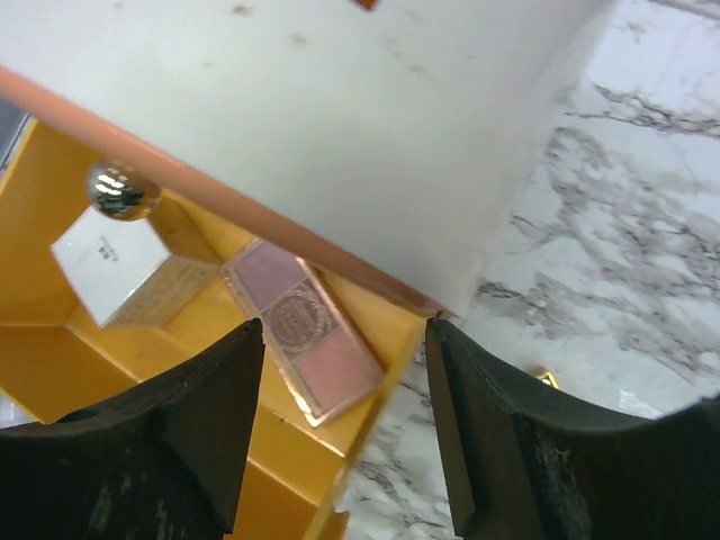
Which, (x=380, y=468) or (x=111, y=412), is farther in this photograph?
(x=380, y=468)

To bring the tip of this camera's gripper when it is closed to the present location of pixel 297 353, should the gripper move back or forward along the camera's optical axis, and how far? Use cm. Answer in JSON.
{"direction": "forward", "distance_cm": 8.6}

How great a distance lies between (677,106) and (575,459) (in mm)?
344

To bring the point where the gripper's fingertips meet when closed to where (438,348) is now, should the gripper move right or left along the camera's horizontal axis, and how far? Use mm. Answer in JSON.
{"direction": "right", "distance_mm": 27}

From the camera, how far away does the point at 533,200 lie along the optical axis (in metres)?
0.316

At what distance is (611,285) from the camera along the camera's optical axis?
297 millimetres

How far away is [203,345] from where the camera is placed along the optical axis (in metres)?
0.257

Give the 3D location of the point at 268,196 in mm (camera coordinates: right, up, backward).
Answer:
(-22, 17, -100)

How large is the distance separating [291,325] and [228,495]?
0.431 ft

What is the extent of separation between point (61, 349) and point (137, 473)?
0.232 m

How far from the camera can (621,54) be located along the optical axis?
0.312 metres

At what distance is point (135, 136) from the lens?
96mm

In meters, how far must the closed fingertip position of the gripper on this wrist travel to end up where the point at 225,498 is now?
0.062

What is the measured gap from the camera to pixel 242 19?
0.094m

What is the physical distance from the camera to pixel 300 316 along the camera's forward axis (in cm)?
23.6

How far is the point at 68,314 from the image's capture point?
0.891ft

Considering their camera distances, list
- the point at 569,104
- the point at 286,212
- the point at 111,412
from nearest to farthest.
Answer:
the point at 111,412 < the point at 286,212 < the point at 569,104

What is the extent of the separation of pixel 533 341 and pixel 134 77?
284 mm

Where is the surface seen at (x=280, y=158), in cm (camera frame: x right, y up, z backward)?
(-1.9, 2.6, -9.9)

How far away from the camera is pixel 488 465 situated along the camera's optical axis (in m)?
0.080

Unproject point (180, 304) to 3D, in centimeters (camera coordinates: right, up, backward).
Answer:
(-10.6, -1.8, -25.4)

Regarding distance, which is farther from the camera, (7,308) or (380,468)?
(380,468)

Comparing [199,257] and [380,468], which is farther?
[380,468]

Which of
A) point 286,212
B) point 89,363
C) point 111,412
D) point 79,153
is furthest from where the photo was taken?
point 89,363

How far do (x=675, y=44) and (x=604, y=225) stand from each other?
5.39 inches

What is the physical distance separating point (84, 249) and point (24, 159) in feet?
0.166

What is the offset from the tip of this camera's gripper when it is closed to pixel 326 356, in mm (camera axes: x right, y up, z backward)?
(-13, -24, -82)
